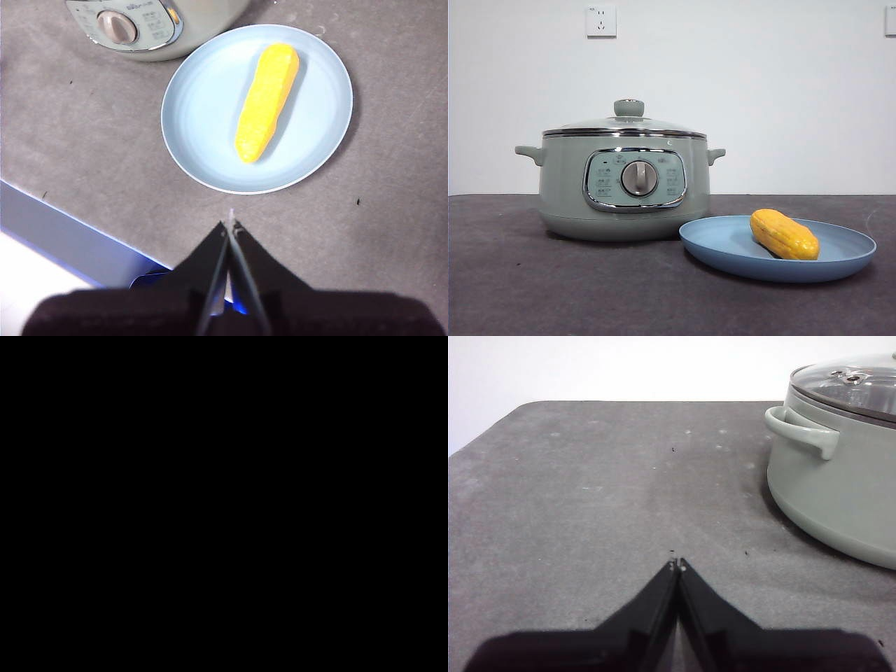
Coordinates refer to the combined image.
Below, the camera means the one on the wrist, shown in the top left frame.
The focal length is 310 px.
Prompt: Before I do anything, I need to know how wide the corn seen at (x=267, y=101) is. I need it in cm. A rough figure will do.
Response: about 4 centimeters

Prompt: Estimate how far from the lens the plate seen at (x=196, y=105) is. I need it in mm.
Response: about 367 millimeters

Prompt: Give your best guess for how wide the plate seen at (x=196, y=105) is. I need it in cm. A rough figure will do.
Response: about 20 centimeters

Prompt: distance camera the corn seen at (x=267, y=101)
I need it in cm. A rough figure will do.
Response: about 31 centimeters

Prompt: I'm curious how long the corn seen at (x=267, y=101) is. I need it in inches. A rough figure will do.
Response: about 5 inches

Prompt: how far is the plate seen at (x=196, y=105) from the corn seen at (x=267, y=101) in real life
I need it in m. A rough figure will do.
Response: about 0.09 meters

